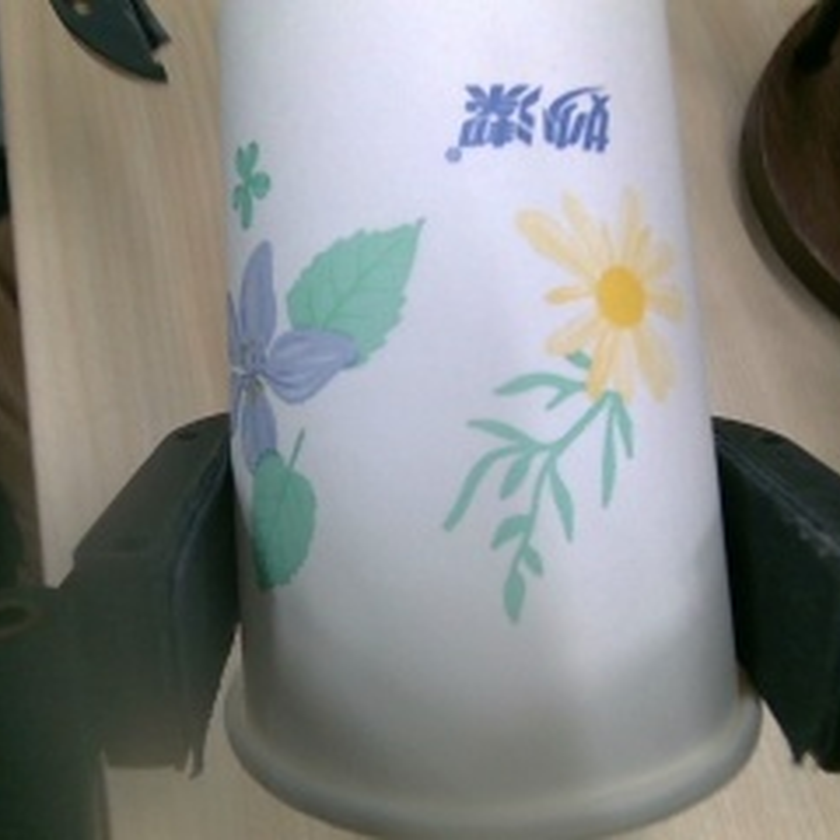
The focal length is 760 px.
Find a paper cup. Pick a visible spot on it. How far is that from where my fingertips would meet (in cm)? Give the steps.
Where the fingertips would meet: pixel (461, 463), depth ≈ 11.2 cm
Paper cup: pixel (491, 691), depth ≈ 5.8 cm
Ahead = object depth − fingertip depth = 5.8 − 11.2 = -5.4 cm
Right of the fingertips ≈ -0.2 cm
Down from the fingertips ≈ 1.4 cm
Distance = √(ahead² + right² + down²) = √((-5.4)² + (-0.2)² + 1.4²) = 5.6 cm
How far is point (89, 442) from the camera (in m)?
0.177
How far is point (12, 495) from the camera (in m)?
0.263
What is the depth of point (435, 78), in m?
0.061
